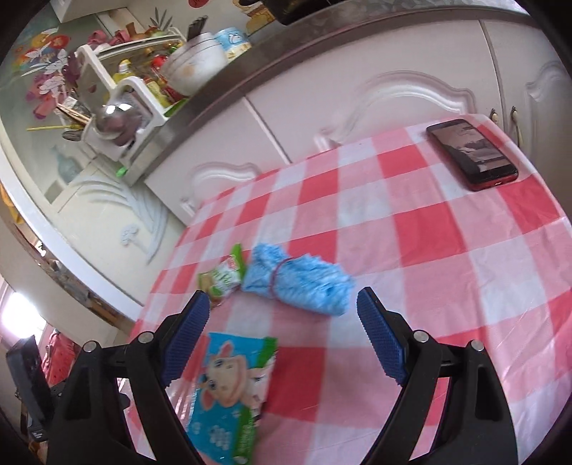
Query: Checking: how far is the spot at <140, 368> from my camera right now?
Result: 5.1 cm, roughly.
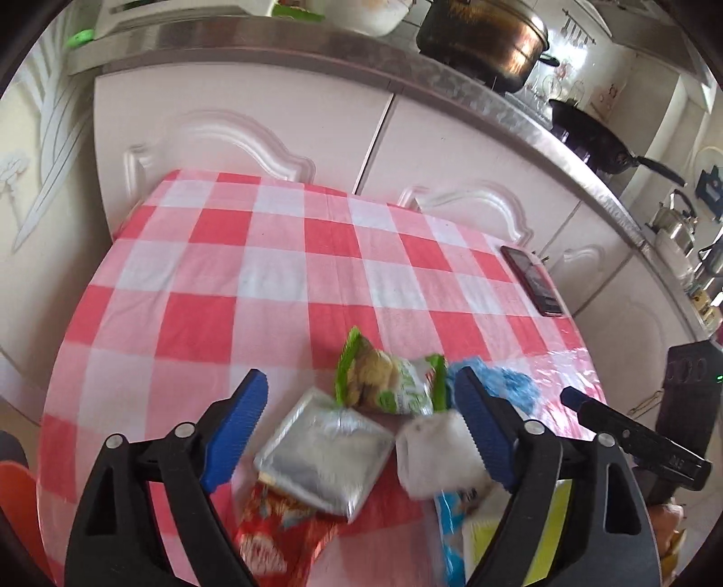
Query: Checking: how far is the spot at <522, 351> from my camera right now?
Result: 26.5 cm, roughly.
